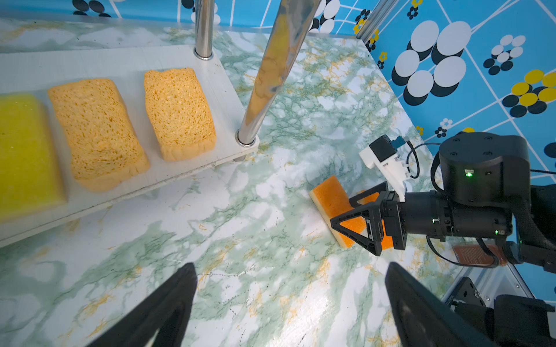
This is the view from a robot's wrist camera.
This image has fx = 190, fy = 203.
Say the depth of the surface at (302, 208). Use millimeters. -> 367 millimeters
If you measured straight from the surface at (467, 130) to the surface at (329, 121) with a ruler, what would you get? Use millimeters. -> 432 millimeters
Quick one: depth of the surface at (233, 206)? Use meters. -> 0.320 meters
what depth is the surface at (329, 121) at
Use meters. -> 0.485 meters
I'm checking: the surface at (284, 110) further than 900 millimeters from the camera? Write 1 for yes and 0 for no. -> 0
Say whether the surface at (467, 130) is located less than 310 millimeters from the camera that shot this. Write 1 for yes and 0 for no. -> 0
